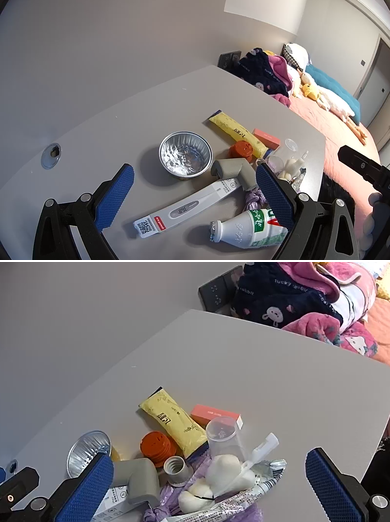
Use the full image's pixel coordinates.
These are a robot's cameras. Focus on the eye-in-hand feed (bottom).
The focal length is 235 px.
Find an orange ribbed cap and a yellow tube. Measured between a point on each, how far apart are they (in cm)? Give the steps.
Orange ribbed cap: at (155, 445), depth ≈ 26.7 cm
Yellow tube: at (173, 422), depth ≈ 29.4 cm
Difference in the image plane ≈ 2.9 cm
Depth difference = 29.4 − 26.7 = 2.7 cm
Total distance = √(difference in the image plane² + depth difference²) = √(2.9² + 2.7²) = 4.0 cm
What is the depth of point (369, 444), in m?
0.215
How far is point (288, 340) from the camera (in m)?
0.382
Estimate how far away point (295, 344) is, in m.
0.368
